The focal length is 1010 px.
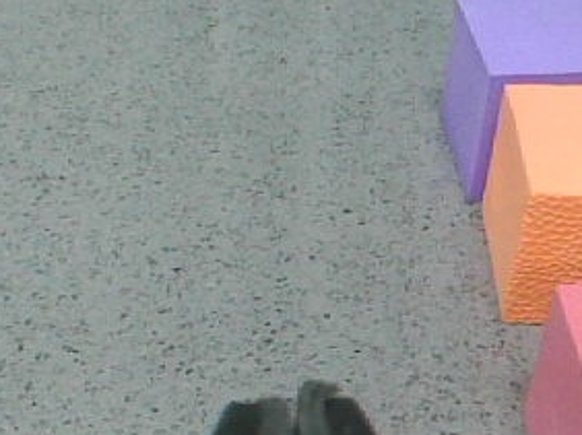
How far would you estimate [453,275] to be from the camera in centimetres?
37.2

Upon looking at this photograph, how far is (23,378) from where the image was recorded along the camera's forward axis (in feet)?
1.090

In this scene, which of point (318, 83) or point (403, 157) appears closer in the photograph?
point (403, 157)

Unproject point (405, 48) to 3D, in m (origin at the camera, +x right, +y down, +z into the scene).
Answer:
(0.056, -0.082, 0.494)

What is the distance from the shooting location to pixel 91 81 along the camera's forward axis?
1.540 feet

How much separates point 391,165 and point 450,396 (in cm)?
12.4

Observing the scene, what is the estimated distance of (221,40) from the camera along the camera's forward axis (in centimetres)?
49.9

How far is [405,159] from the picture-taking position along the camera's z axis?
1.399 ft

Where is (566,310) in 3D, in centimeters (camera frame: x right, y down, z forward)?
(7.5, 2.5, 27.7)

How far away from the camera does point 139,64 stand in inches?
18.92

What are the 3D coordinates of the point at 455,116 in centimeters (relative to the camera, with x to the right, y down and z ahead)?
(6.8, -4.2, 42.2)

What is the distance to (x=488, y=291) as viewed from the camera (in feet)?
1.202

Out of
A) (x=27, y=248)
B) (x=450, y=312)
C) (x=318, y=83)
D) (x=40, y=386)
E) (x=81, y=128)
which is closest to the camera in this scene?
(x=40, y=386)

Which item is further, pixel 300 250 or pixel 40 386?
pixel 300 250

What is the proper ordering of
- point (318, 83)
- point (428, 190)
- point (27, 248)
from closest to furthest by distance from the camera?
point (27, 248)
point (428, 190)
point (318, 83)

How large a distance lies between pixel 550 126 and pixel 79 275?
17.5cm

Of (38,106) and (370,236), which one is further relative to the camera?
(38,106)

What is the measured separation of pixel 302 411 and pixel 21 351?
9.88 inches

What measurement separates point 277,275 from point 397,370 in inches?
2.39

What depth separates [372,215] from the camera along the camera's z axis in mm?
398

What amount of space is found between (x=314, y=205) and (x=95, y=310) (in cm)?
9.8

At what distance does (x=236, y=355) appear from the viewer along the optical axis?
341 millimetres

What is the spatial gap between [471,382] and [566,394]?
59mm
